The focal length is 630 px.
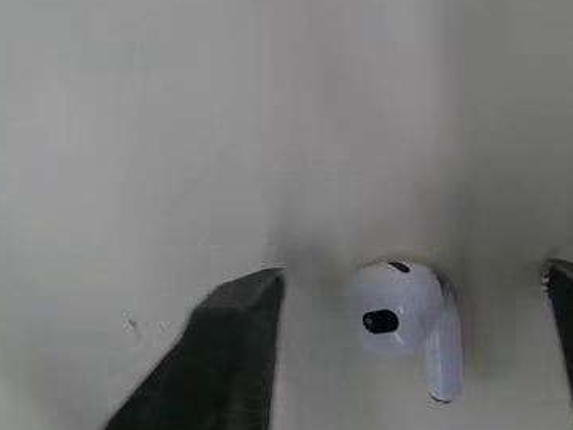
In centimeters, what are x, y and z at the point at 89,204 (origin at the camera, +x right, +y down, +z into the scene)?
(-3.3, -0.2, 11.1)

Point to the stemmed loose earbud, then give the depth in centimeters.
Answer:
(406,317), 9.7 centimeters

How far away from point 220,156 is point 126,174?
0.017m

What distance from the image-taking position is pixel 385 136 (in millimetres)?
92

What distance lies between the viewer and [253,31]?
0.090 metres

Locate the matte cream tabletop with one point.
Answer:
(174,29)

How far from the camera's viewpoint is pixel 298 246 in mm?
103

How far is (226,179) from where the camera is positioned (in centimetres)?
10.1

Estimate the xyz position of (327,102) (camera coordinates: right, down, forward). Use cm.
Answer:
(0.6, -1.6, 9.2)

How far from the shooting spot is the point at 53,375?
131mm

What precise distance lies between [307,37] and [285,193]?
0.025 metres

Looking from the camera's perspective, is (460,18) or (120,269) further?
(120,269)

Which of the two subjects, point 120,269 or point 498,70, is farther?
point 120,269

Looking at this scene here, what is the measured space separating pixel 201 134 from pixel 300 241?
0.075ft

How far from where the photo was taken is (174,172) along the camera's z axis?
0.104 m

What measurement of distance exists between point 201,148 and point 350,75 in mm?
27

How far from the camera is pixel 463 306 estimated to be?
0.100m

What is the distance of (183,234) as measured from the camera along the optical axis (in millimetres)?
108
